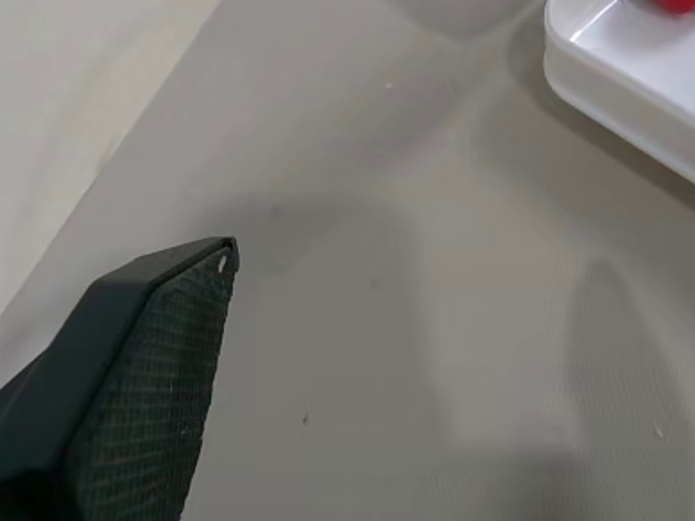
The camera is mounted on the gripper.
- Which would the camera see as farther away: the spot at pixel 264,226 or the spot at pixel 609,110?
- Comparing the spot at pixel 264,226 with the spot at pixel 609,110, the object at greater depth is the spot at pixel 264,226.
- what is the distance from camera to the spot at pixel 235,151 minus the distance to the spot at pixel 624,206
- With the spot at pixel 624,206 set to zero depth, the spot at pixel 235,151 sits at 44 mm.
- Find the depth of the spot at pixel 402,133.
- The range from the camera to the spot at pixel 402,133 is 172 mm.
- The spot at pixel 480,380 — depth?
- Seen from the camera, the spot at pixel 480,380 lies at a depth of 138 mm.
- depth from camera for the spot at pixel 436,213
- The range from the camera to the spot at pixel 436,213 is 159 mm.
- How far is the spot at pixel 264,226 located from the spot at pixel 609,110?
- The 3D distance between the spot at pixel 264,226 and the spot at pixel 609,110 comes to 84 mm.
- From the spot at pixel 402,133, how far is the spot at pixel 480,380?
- The distance from the spot at pixel 402,133 to the spot at pixel 480,380 is 66 mm.
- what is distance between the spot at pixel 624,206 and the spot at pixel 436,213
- The distance of the spot at pixel 624,206 from the spot at pixel 436,213 is about 41 mm.
